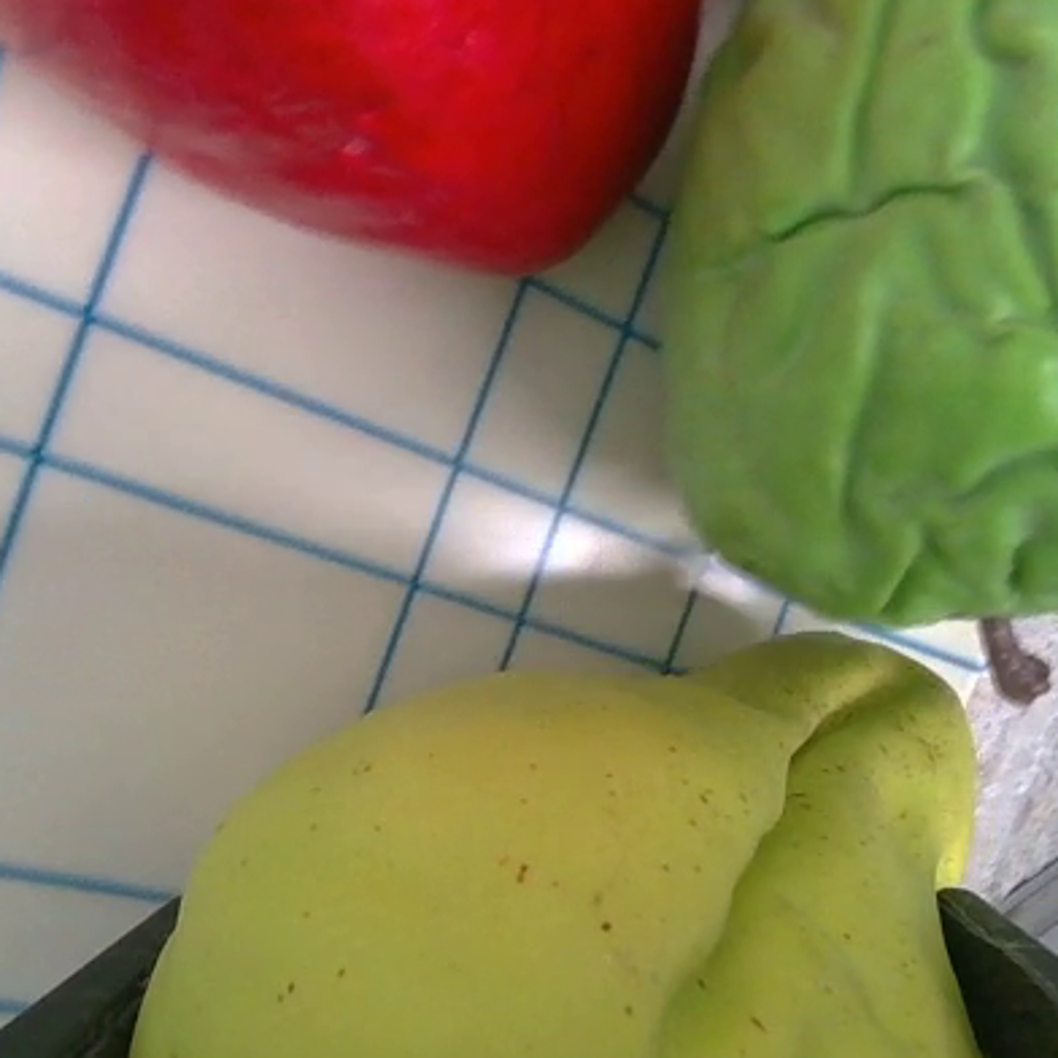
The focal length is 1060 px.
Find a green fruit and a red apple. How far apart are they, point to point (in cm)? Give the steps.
Green fruit: at (554, 951), depth ≈ 6.7 cm
Red apple: at (454, 95), depth ≈ 6.6 cm
Offset across the image ≈ 5.4 cm
Depth offset = 6.7 - 6.6 = 0.1 cm
Straight-line distance = √(offset across the image² + depth offset²) = √(5.4² + 0.1²) = 5.4 cm
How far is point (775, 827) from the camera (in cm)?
8.4
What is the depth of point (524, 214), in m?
0.082
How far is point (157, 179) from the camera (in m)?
0.089
